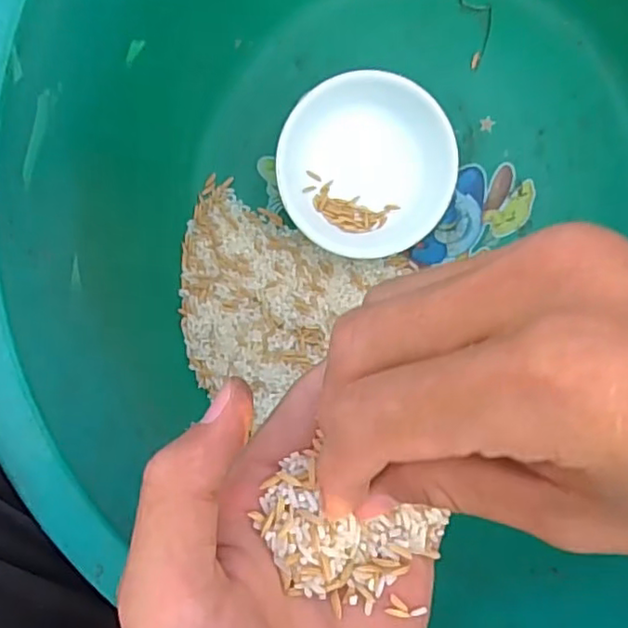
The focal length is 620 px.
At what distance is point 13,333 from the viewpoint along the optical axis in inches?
7.41

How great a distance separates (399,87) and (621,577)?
23.3 cm

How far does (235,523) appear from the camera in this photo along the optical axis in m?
0.179

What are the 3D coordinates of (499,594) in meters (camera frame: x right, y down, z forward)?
(0.077, 0.117, 0.260)

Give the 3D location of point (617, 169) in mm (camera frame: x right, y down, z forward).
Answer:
(160, -76, 330)

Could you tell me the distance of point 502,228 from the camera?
336mm

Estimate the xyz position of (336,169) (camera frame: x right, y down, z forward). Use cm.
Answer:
(1.2, -7.4, 32.2)

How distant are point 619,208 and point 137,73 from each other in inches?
9.96

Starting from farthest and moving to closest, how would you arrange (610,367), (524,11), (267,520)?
(524,11) > (267,520) > (610,367)

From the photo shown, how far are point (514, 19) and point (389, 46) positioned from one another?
63 mm

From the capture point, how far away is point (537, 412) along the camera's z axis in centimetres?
10.9

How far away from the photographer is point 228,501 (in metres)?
0.182

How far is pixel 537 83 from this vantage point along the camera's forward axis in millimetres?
319

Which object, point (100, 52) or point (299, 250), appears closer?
point (100, 52)

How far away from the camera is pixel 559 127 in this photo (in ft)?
1.066

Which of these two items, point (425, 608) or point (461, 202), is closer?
point (425, 608)

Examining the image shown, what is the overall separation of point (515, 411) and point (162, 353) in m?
0.211

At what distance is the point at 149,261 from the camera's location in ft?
0.969

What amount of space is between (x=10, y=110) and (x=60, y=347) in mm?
80

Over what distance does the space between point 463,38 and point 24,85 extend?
0.220 m

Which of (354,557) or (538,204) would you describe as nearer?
(354,557)

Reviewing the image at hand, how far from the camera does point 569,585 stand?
259 mm

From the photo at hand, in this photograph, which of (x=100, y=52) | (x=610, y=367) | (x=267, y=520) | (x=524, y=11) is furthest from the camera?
(x=524, y=11)
